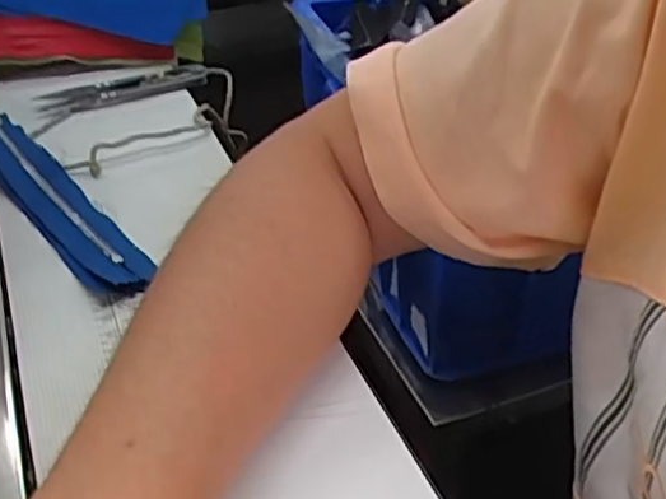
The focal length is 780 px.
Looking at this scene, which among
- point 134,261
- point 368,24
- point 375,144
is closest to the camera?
point 375,144

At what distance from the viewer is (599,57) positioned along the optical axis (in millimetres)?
246

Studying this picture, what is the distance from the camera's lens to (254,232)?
0.894 feet

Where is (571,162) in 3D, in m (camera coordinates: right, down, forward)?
(0.081, -0.030, 0.263)

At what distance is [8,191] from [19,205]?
0.015m

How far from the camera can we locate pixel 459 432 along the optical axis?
1.980ft

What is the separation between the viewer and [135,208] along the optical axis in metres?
0.389

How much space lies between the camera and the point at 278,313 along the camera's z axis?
0.272 m

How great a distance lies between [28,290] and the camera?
333 millimetres

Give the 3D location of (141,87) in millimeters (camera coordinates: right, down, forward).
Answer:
(-116, -99, 474)

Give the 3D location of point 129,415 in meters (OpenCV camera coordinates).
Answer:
(-0.058, 0.047, 0.222)

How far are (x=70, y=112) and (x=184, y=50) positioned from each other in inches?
4.05

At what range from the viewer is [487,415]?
610 mm

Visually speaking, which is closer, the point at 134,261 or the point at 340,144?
the point at 340,144

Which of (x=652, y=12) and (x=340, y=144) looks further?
(x=340, y=144)

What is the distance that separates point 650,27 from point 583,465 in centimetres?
17.5

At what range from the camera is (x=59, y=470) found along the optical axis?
0.717 ft

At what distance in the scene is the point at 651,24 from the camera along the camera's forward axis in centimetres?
23.5

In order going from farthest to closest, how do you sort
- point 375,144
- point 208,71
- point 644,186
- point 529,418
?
point 529,418 → point 208,71 → point 375,144 → point 644,186

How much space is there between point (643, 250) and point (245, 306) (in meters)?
0.140

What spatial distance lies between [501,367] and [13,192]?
0.410 metres

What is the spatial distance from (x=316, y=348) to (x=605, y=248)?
11.3 centimetres

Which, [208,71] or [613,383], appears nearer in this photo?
[613,383]
